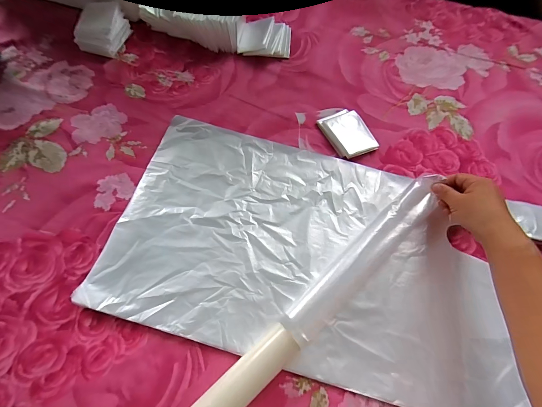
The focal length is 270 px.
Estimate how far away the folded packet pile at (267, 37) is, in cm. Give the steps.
Edges: (237, 38), (290, 38)
Real span ≈ 10.6 cm
Apparent span = 290 − 237 = 53 px
Depth = focal length × real span / apparent span = 270 × 10.6 / 53 = 54.0 cm
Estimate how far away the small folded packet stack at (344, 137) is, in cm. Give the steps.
Edges: (334, 113), (361, 155)
Real span ≈ 8.5 cm
Apparent span = √((361 − 334)² + (155 − 113)²) = 50 px
Depth = focal length × real span / apparent span = 270 × 8.5 / 50 = 45.9 cm
